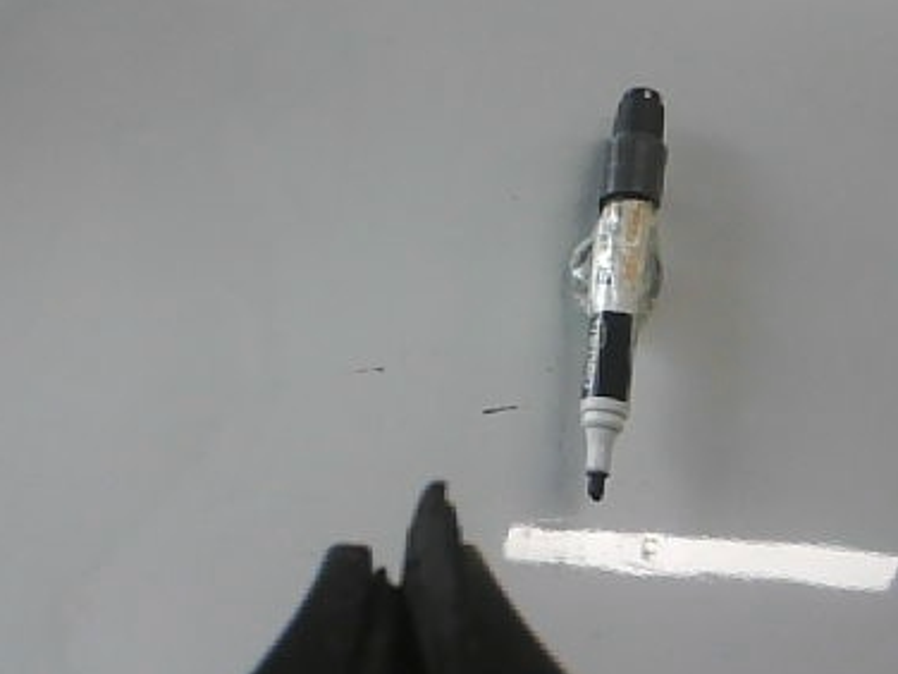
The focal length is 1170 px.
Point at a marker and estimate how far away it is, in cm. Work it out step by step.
Pixel: (626, 264)
Edge pixels: (589, 292), (653, 297)
Apparent span = √((653 - 589)² + (297 - 292)²) = 64 px
Actual span ≈ 2.1 cm
Depth = focal length × actual span / apparent span = 1170 × 2.1 / 64 = 38.4 cm
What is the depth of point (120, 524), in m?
0.374
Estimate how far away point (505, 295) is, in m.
0.394
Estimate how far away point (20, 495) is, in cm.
37.6
